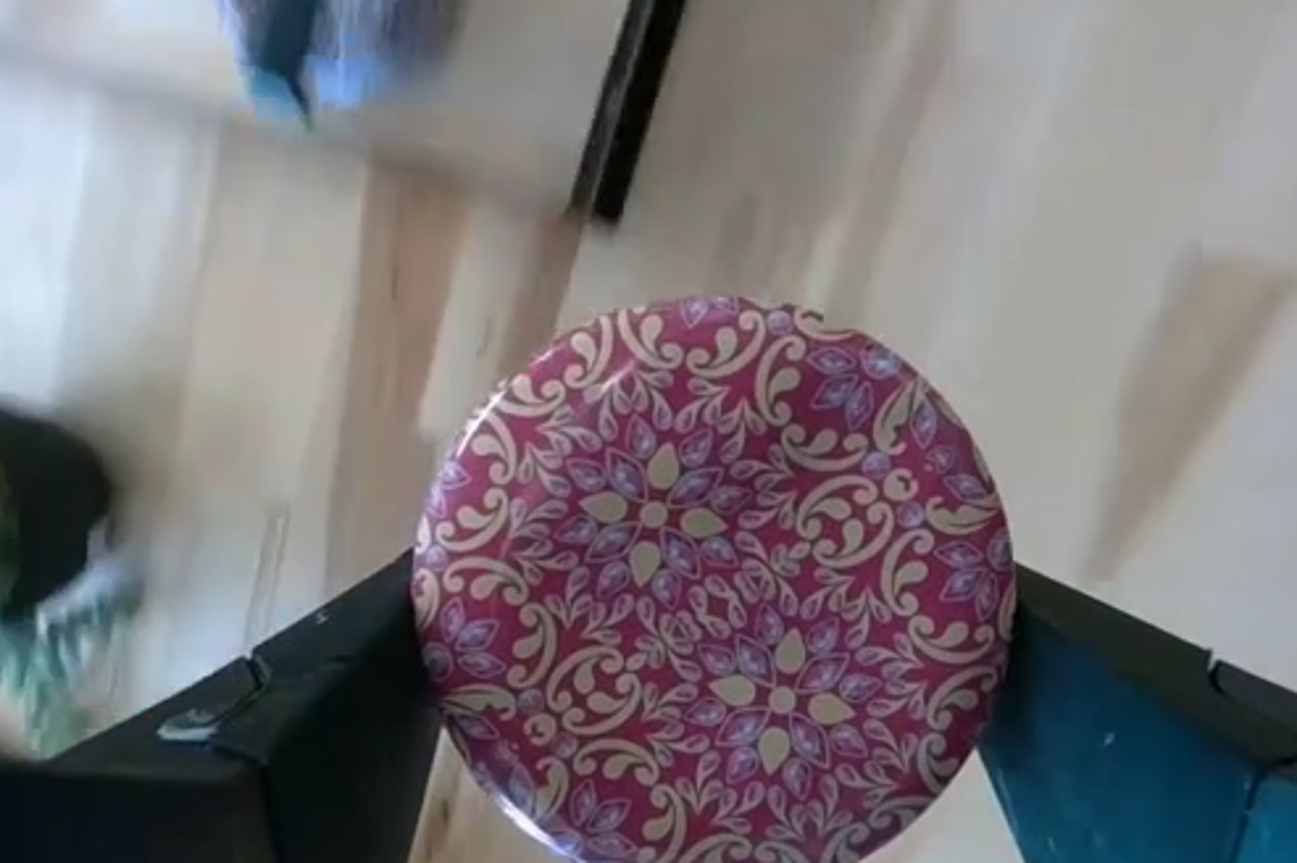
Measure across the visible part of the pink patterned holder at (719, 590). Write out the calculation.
Real size ≈ 5.9 cm
Edges: (416, 549), (1009, 643)
Size in the image = √((1009 - 416)² + (643 - 549)²) = 600 px
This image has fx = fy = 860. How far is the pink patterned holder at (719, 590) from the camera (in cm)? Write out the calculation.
Depth = focal length × real size / size in the image = 860 × 5.9 / 600 = 8.5 cm
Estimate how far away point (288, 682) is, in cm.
7.0
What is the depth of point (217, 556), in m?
0.34
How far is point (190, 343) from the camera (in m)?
0.33
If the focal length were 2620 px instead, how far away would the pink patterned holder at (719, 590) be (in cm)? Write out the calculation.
Depth = focal length × real size / size in the image = 2620 × 5.9 / 600 = 25.8 cm
